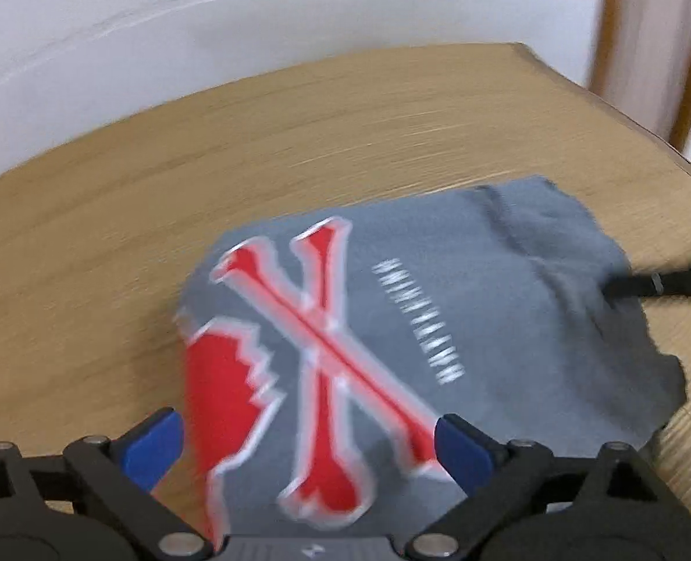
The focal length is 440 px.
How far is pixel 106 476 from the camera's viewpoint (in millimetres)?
71

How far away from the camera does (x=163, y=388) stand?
0.258 m

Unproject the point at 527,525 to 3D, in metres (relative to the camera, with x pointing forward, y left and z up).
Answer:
(0.059, -0.031, -0.040)

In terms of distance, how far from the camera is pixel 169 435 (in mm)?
114

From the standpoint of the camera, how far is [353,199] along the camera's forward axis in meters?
0.358

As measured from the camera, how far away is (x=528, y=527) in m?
0.059

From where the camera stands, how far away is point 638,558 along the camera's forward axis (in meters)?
0.046

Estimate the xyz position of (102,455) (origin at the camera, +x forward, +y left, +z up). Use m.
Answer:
(0.079, 0.053, -0.038)

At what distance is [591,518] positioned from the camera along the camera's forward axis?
0.058 meters

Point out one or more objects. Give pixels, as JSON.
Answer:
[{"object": "grey T-shirt", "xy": [433, 342]}, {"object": "white wall", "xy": [142, 5]}, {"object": "wooden table", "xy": [84, 261]}]

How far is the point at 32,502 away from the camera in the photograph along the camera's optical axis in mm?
57
